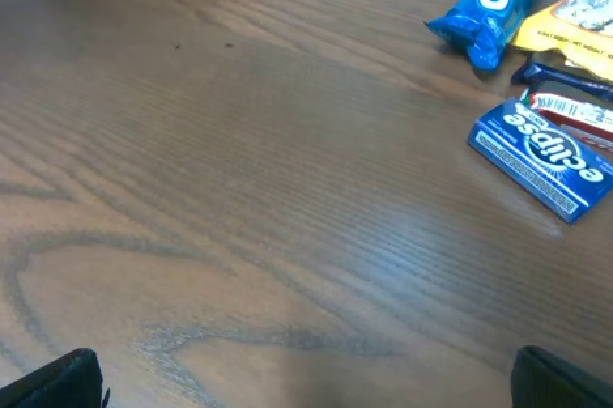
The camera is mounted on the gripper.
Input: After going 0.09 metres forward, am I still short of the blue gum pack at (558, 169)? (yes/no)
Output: yes
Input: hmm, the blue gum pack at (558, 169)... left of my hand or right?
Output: right
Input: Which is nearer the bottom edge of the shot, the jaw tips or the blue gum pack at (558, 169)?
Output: the jaw tips
